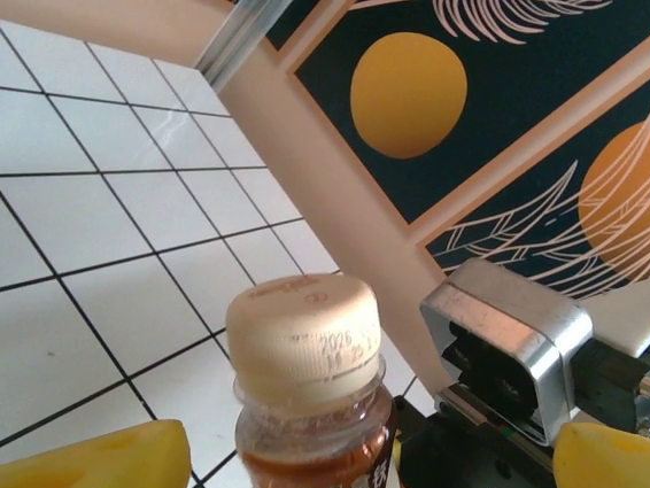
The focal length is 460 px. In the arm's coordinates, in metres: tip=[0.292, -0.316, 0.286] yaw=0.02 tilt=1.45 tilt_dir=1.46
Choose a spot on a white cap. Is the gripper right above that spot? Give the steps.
White cap: pixel (302, 332)
Where the gripper would land: (372, 443)
Gap right in the picture: about -0.027 m
Gap up in the picture: about 0.008 m
Picture right, in the arm's axes = (cos(yaw), sin(yaw)) = (cos(0.02), sin(0.02)) = (1.000, 0.020)
Picture up, in the arm's axes = (-sin(yaw), cos(yaw)) = (-0.020, 1.000)
Move = gap right * picture right + gap up * picture up = -0.027 * (1.000, 0.020) + 0.008 * (-0.020, 1.000) = (-0.027, 0.007) m
New position = tip + move = (0.292, -0.316) + (-0.027, 0.007) = (0.265, -0.309) m
Length of the move = sqrt((-0.027)^2 + 0.007^2) = 0.028 m
Lined up (within 0.02 m)? 0.028 >= 0.02, so no
